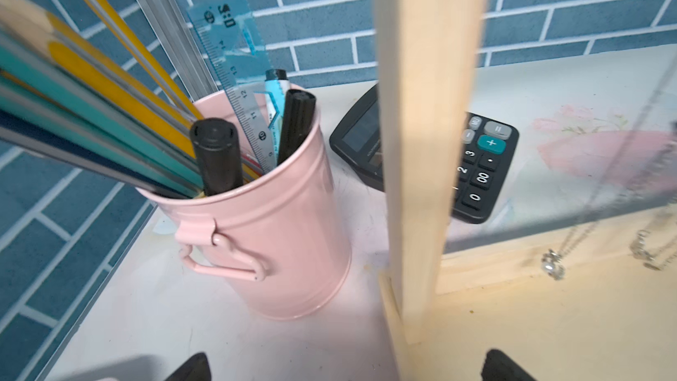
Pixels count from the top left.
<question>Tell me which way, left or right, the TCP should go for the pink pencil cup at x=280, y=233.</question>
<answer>left</answer>
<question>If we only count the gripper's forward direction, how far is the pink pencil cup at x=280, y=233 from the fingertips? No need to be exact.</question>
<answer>5 centimeters</answer>
